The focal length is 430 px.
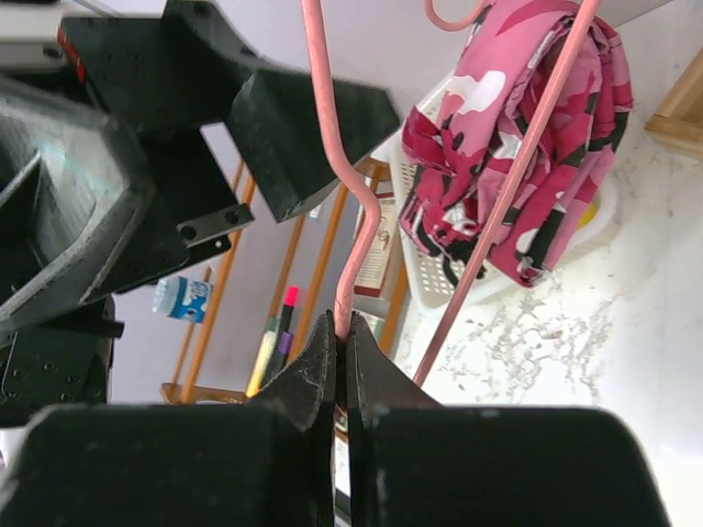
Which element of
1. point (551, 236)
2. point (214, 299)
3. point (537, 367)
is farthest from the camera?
point (214, 299)

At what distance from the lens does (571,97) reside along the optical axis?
36.7cm

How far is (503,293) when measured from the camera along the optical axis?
575mm

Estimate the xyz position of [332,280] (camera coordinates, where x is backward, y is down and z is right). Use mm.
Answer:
(-859, 32, -34)

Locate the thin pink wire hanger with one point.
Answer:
[374, 217]

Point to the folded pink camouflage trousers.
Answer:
[516,132]

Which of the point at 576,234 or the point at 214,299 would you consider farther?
the point at 214,299

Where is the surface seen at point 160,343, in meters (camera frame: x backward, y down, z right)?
(-0.750, 0.138, -0.331)

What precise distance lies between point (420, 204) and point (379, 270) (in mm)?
256

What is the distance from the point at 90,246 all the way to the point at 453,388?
57.7 centimetres

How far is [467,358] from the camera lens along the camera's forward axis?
1.959 feet

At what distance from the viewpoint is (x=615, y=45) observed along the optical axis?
1.064 ft

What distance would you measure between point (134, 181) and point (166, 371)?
0.759 m

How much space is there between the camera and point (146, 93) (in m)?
0.168

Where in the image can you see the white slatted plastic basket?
(439, 280)

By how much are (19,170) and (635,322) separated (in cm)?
50.9

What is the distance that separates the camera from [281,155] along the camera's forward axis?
0.155 m

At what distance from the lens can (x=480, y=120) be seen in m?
0.393

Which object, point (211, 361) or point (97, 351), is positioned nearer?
point (97, 351)

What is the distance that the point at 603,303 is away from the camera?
0.467 m
